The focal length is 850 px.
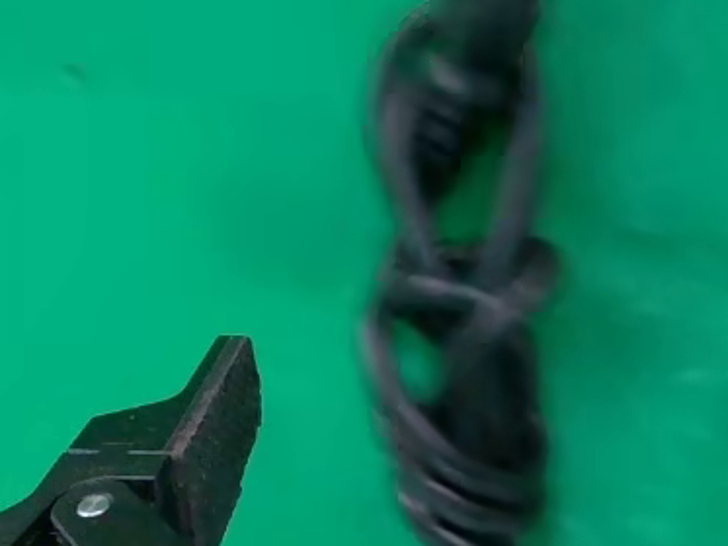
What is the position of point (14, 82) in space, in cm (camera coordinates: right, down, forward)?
(-8.5, -4.6, 22.4)

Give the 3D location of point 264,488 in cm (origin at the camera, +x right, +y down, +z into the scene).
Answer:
(-2.5, 5.6, 22.2)

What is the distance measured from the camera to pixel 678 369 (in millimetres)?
194

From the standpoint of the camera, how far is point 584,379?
0.655 feet

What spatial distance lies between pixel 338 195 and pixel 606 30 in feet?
0.239

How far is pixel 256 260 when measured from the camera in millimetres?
215

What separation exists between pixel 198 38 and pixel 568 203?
0.096 meters

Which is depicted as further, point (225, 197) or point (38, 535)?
point (225, 197)

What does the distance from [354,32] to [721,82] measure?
0.085 metres

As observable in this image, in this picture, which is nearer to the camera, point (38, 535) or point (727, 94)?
point (38, 535)

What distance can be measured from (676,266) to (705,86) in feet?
0.135

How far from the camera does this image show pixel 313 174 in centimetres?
20.9

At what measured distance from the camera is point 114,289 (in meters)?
0.225

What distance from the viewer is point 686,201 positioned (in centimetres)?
18.9

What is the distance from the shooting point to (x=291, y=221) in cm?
21.1

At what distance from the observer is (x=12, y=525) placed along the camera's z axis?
4.34 inches

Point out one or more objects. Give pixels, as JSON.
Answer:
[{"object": "power cord", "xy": [459, 351]}]
